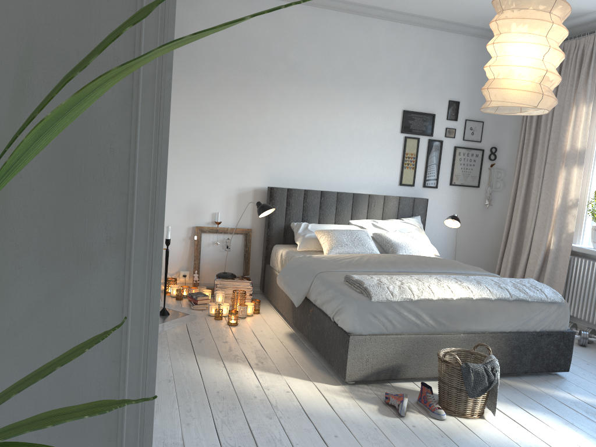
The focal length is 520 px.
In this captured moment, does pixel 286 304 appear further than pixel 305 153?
No

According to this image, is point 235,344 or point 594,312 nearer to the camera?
point 235,344

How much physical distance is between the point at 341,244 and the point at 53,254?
134 inches

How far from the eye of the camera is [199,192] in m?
4.76

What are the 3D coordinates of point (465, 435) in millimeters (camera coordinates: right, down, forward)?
(837, 1007, 2571)

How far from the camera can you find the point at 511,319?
3.24m

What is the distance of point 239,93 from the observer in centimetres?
474

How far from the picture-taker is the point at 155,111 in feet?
3.35

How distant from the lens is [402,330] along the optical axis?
3.07 metres

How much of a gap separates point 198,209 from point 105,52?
384 centimetres

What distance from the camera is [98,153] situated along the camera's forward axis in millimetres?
1005

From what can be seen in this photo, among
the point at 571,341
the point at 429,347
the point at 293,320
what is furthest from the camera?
the point at 293,320

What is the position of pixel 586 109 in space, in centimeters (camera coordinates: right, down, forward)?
(258, -111, 461)

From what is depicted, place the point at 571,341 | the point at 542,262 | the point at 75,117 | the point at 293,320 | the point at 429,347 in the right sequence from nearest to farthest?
the point at 75,117, the point at 429,347, the point at 571,341, the point at 293,320, the point at 542,262

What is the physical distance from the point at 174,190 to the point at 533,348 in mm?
3187

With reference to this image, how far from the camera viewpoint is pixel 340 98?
5.03 m

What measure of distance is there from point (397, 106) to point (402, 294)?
2748mm

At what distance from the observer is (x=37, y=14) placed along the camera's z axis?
94 centimetres

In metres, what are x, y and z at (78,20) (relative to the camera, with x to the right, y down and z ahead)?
(-0.41, -0.40, 0.96)

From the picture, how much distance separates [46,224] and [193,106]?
12.6 ft

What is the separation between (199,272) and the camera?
16.0 ft

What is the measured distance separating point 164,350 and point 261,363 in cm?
64

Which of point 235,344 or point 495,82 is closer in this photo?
point 495,82
